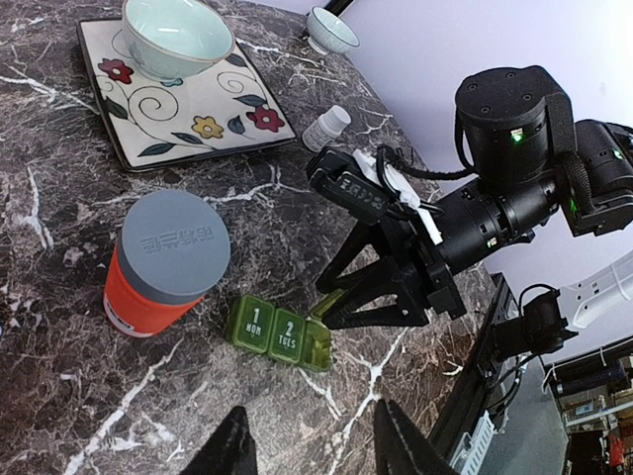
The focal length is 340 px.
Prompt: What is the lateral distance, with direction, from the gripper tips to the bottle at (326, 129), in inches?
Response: 0.7 inches to the right

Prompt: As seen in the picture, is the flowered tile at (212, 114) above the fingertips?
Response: Yes

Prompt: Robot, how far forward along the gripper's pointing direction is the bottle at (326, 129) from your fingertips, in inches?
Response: 13.5 inches

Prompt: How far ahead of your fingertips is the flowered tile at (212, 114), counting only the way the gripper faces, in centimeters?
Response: 28.4 centimeters

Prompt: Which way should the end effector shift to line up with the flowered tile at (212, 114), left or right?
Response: Left

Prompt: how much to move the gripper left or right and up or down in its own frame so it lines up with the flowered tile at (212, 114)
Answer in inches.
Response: 4.0 inches to the left; 2.9 inches up

